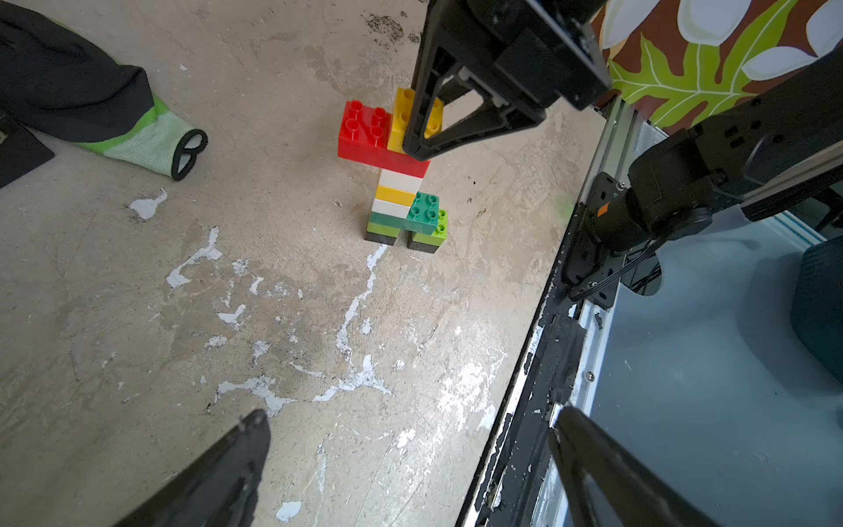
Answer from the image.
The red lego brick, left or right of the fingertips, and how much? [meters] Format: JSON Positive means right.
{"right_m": -0.034}

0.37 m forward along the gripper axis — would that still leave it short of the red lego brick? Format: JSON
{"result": false}

